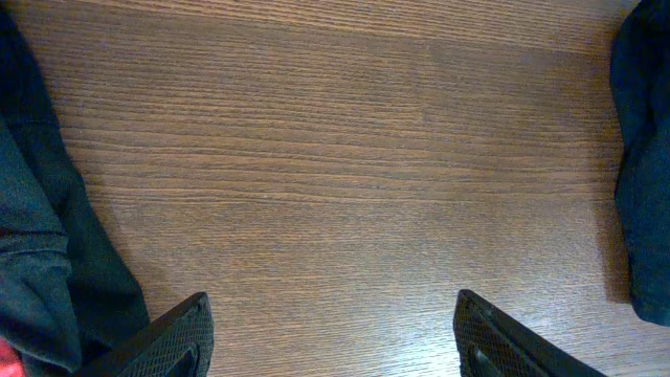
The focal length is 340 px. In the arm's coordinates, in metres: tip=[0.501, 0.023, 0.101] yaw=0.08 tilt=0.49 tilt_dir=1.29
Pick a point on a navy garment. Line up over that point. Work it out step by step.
Navy garment: at (641, 51)
Going straight down, the gripper lands at: (299, 244)
Gap right in the picture: about 0.237 m
Gap up in the picture: about 0.132 m
Picture right, in the arm's axes = (cos(yaw), sin(yaw)) = (cos(0.08), sin(0.08)) = (0.997, 0.080)
Picture up, in the arm's axes = (-sin(yaw), cos(yaw)) = (-0.080, 0.997)
Move = gap right * picture right + gap up * picture up = 0.237 * (0.997, 0.080) + 0.132 * (-0.080, 0.997) = (0.226, 0.151) m
New position = tip + move = (0.501, 0.023) + (0.226, 0.151) = (0.727, 0.174) m
Distance to move = sqrt(0.226^2 + 0.151^2) = 0.272 m
Lined up before moving (within 0.02 m)? 0.272 >= 0.02, so no
